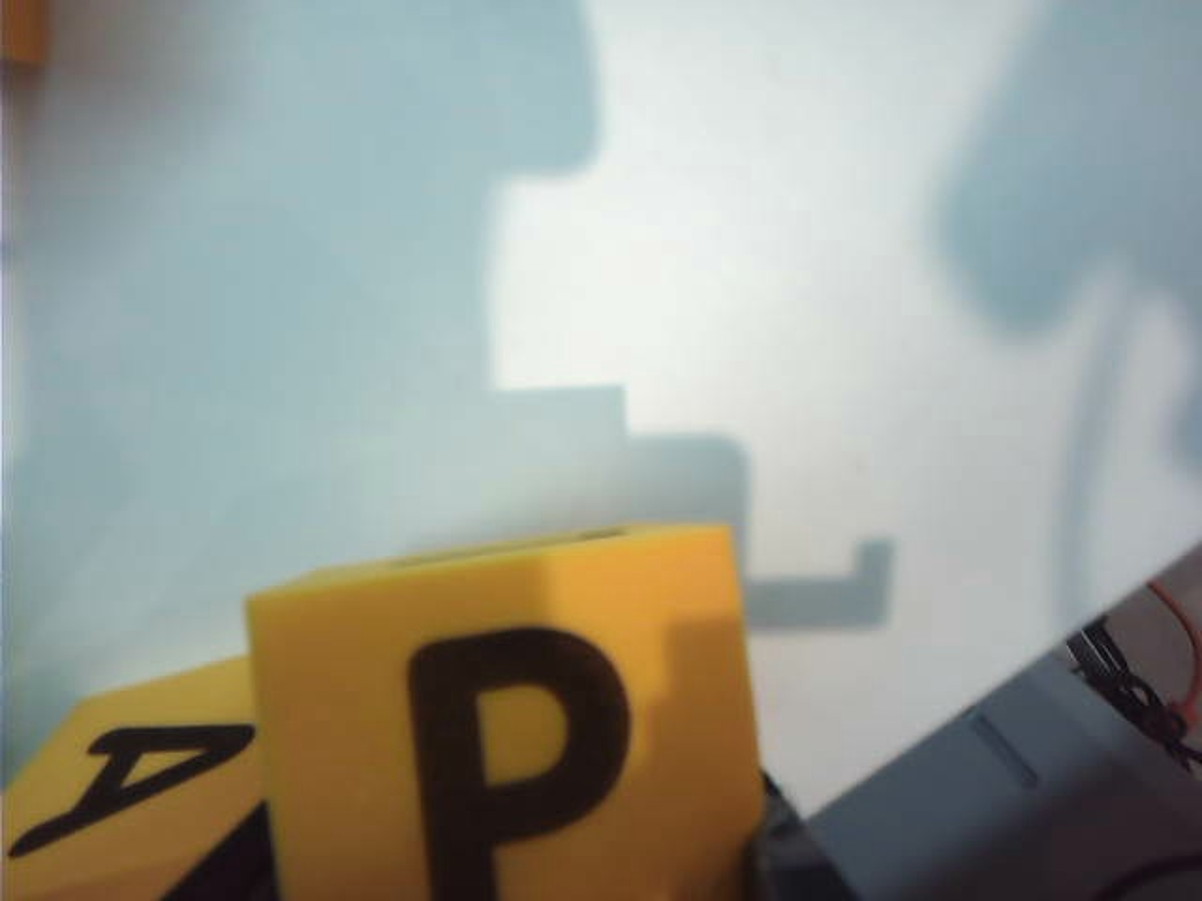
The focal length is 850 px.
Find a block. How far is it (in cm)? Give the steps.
Position in the image: (498, 721)
Endpoints: (263, 758), (750, 704)
Apparent span = sqrt((750 - 263)**2 + (758 - 704)**2) = 490 px
Actual span ~ 4.9 cm
Distance = focal length * actual span / apparent span = 850 * 4.9 / 490 = 8.5 cm
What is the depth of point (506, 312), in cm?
13.8
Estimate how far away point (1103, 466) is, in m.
0.16
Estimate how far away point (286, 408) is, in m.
0.14
